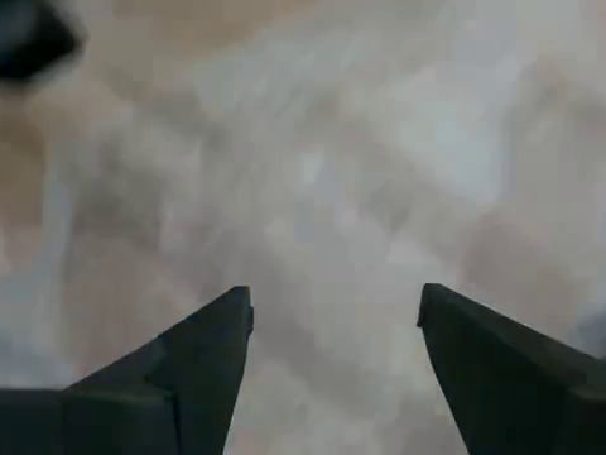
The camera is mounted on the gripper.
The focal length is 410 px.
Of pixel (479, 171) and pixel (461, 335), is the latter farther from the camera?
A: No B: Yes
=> A: No
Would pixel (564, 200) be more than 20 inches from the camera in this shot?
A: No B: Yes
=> A: No
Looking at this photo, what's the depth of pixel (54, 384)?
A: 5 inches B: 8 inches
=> B: 8 inches
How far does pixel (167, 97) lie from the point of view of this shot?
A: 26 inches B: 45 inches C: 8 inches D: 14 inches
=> C: 8 inches
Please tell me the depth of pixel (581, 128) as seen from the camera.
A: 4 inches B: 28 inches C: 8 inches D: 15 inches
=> C: 8 inches
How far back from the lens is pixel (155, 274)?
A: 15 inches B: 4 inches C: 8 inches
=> C: 8 inches
